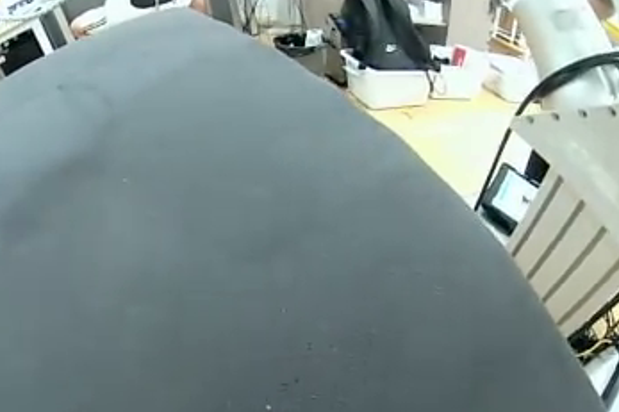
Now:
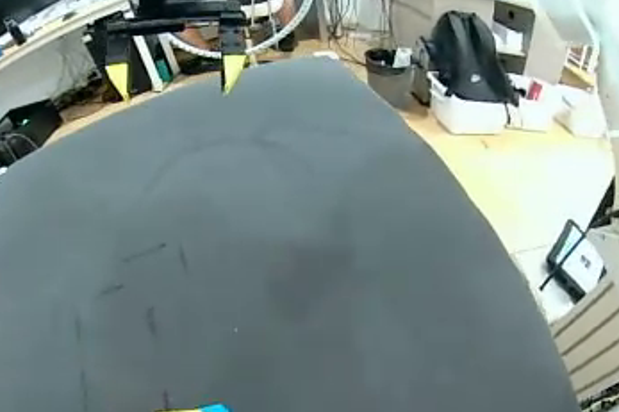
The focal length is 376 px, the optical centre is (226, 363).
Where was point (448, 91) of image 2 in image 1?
[362, 64]
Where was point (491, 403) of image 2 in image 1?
[335, 307]
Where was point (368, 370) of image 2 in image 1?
[90, 284]
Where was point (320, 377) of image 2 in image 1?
[23, 309]
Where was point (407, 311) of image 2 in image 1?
[170, 193]
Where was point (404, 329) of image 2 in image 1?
[159, 216]
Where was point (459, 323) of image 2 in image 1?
[263, 192]
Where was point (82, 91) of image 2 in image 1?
hidden
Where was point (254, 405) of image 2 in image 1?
out of view
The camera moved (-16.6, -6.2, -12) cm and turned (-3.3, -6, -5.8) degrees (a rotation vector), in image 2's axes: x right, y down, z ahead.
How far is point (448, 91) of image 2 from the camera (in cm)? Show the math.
In image 1: (362, 64)
Lens distortion: too large to triangulate
Estimated depth ≈ 113.9 cm
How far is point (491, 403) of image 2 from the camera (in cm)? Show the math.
In image 1: (335, 307)
Lens distortion: too large to triangulate
Estimated depth ≈ 26.7 cm
